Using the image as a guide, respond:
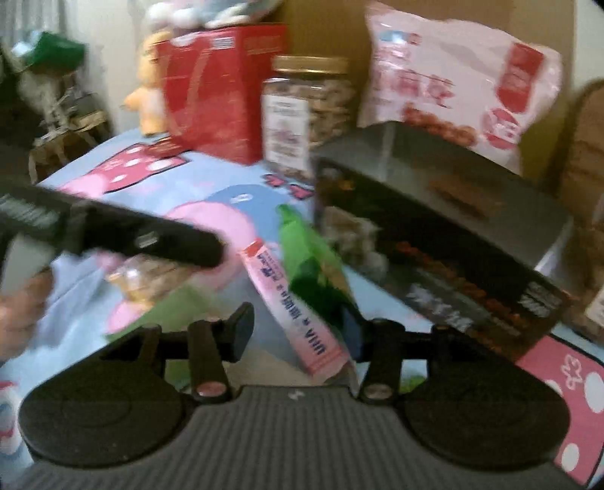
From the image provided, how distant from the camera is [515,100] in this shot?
19.1 cm

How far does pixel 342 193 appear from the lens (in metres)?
0.184

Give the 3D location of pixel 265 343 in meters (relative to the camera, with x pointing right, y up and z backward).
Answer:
(-0.020, -0.064, -0.171)

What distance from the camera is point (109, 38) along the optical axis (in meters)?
0.453

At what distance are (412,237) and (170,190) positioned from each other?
28.1cm

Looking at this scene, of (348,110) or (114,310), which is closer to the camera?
(114,310)

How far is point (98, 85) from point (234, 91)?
55.9 cm

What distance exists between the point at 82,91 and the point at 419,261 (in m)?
0.893

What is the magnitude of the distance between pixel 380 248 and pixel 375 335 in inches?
3.96

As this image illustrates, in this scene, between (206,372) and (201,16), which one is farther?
(201,16)

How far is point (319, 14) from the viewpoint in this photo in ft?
0.974

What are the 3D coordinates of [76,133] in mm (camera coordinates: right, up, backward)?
(-569, 282, -524)

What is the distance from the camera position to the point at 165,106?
0.389 metres

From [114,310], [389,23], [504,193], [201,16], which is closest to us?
[504,193]

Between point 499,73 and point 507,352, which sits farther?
point 499,73

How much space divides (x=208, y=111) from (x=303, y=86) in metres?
0.151

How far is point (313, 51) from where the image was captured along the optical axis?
33.8cm

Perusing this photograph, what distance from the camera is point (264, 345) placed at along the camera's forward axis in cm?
17.0

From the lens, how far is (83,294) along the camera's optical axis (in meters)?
0.193

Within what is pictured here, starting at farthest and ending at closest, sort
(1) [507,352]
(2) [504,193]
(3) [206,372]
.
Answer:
(2) [504,193] > (1) [507,352] > (3) [206,372]

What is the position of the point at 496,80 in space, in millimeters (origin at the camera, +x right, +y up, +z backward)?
(202, 163, -195)

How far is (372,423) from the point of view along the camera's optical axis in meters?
0.043

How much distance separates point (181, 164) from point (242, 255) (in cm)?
25.0
